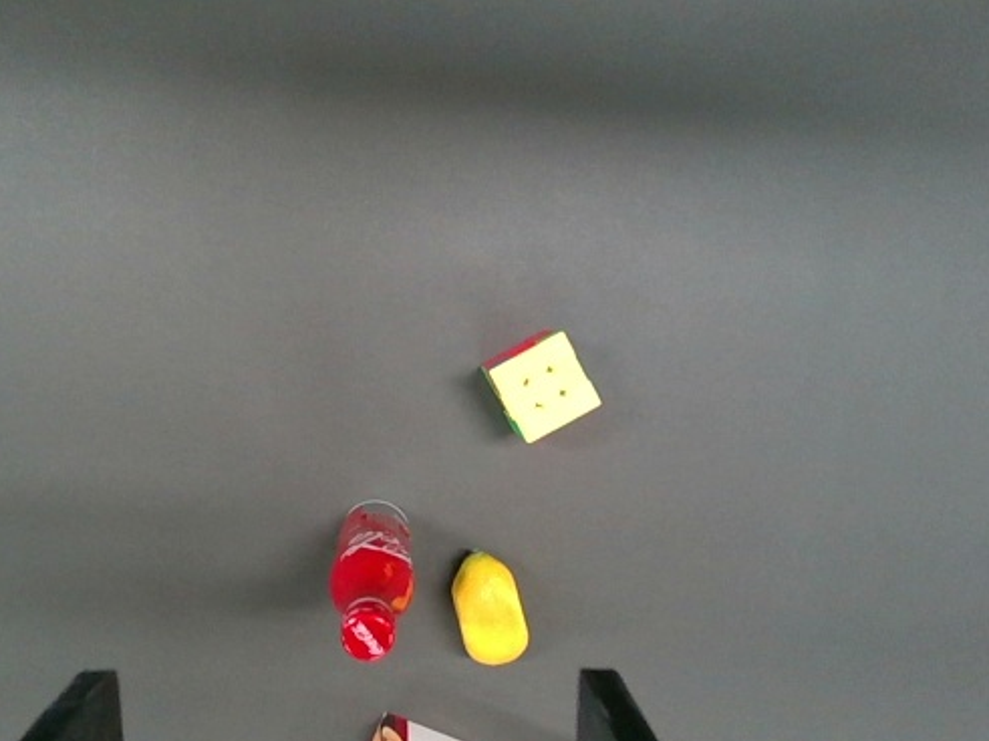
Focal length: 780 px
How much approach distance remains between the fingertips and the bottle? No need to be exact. ~29 centimetres
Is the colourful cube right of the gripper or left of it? Right
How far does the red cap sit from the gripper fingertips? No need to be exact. ~25 centimetres
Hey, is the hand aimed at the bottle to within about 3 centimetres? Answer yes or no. No
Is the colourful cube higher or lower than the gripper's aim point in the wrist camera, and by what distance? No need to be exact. 3 centimetres up
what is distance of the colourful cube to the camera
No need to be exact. ~52 centimetres
